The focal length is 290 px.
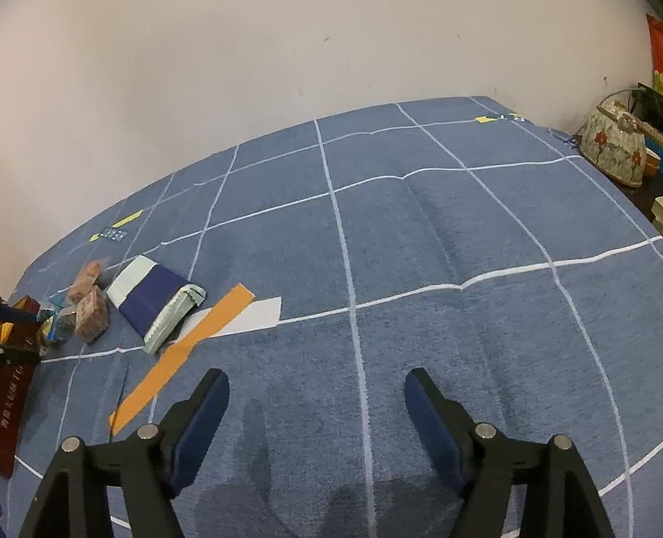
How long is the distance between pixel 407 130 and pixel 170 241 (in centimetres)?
29.3

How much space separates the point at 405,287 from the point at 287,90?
37.1cm

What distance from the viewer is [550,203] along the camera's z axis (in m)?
0.175

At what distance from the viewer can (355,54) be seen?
34.5cm

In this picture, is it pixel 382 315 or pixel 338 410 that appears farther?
pixel 382 315

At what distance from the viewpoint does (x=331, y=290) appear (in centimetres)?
16.9

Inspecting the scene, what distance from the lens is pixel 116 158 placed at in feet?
1.321

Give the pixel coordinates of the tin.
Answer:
(7,406)

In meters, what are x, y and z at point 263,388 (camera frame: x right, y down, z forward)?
(-0.034, 0.059, 0.134)

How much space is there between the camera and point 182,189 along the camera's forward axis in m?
0.366

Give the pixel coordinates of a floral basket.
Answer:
(616,145)

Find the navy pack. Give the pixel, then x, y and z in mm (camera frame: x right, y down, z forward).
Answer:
(155, 297), at (-128, 19, 184)

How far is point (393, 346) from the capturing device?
0.134 meters

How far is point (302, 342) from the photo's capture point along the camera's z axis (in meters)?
0.148

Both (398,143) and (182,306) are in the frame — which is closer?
(182,306)

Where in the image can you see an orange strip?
(178, 359)

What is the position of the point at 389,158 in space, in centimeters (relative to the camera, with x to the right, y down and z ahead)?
(5.7, -10.8, 26.7)

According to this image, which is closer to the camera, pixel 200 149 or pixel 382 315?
pixel 382 315

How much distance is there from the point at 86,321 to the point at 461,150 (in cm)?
38.5

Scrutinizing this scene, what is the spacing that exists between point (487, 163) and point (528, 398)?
0.690ft

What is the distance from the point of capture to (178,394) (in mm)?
141

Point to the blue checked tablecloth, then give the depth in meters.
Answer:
(416,259), 0.169 meters
